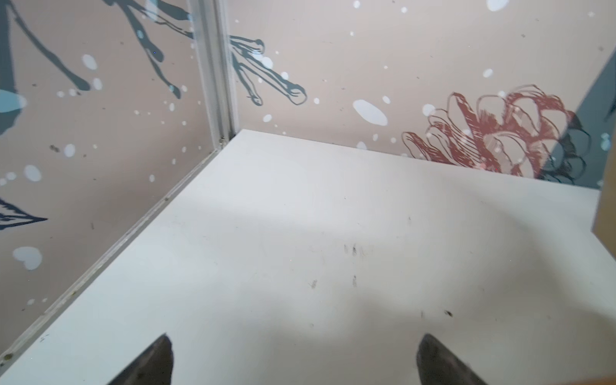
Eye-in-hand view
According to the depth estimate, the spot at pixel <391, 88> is 16.8 in from the camera.
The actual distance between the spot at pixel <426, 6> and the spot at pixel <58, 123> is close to 17.9 in.
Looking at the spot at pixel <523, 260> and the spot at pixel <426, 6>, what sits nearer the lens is the spot at pixel <523, 260>.
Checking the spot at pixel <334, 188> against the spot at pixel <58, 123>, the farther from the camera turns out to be the spot at pixel <334, 188>.
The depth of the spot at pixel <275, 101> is 18.8 in.
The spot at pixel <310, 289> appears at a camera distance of 9.4 in.
